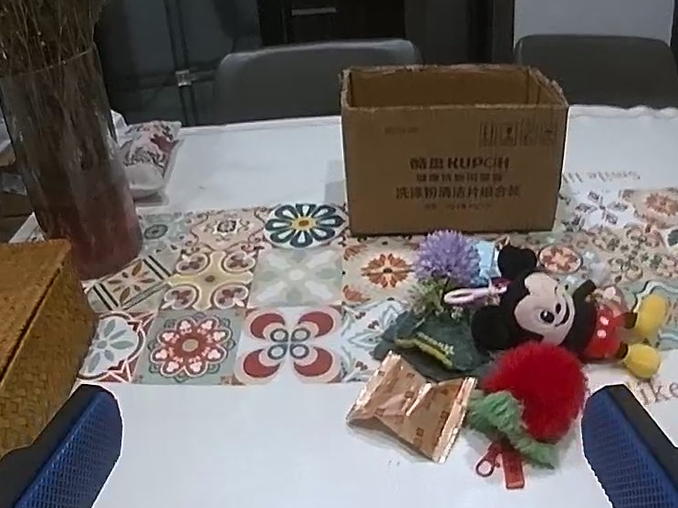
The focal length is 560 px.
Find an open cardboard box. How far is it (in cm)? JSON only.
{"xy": [454, 153], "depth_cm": 56.3}
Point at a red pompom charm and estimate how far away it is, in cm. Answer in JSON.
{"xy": [537, 395], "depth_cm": 35.1}
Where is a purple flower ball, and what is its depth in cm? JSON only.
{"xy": [450, 255], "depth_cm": 46.7}
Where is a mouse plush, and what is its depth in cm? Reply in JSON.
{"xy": [550, 317], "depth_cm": 41.7}
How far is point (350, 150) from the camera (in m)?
0.568
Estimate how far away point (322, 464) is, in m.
0.382
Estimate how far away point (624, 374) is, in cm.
42.7
